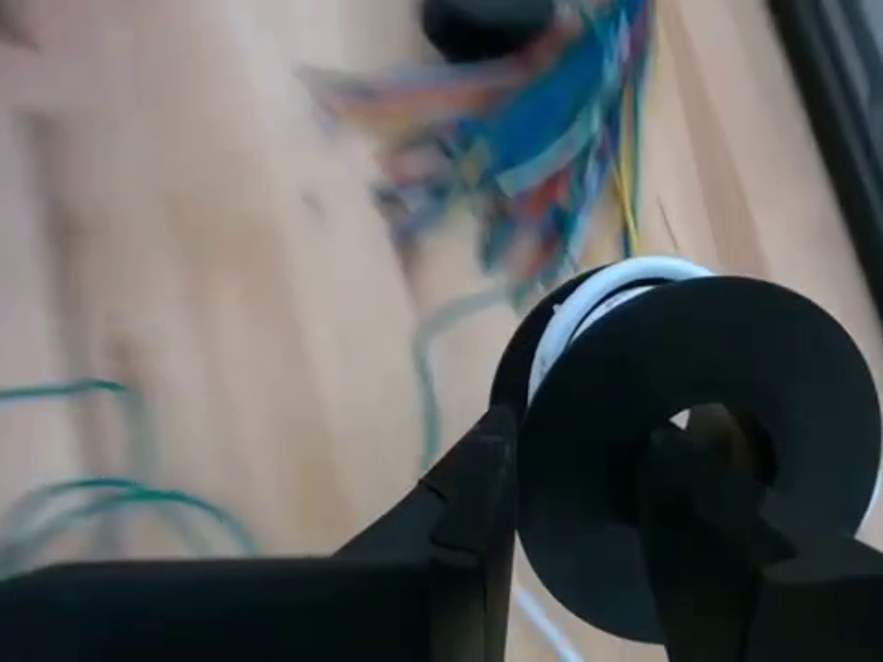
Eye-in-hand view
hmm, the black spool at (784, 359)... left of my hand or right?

Right.

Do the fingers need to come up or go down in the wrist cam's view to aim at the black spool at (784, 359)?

Up.

